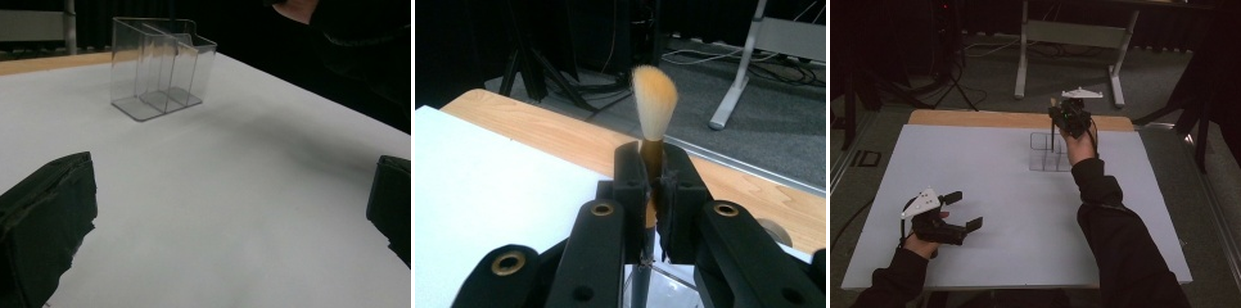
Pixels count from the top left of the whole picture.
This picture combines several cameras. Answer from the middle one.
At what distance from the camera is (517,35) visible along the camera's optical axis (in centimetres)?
127.7

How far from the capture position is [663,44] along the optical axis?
1987 millimetres

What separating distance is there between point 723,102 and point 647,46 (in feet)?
1.823

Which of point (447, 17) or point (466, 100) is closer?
point (466, 100)

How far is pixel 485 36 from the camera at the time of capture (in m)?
1.244

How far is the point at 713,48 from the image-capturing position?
75.62 inches

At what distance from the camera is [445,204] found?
32.5cm

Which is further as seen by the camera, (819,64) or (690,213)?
(819,64)

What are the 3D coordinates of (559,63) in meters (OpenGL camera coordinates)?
(-0.313, 0.464, -1.427)

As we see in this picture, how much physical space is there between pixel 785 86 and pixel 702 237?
181.5 centimetres

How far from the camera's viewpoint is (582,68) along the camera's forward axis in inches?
67.99

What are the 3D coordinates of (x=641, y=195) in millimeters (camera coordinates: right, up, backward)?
(6, -11, -77)

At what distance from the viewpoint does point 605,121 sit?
144.0 cm

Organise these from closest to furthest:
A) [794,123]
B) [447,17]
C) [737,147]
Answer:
[447,17] < [737,147] < [794,123]

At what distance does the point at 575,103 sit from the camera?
4.783 ft

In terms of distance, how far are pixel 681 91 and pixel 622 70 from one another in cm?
35.4

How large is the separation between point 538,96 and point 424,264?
1.346 m
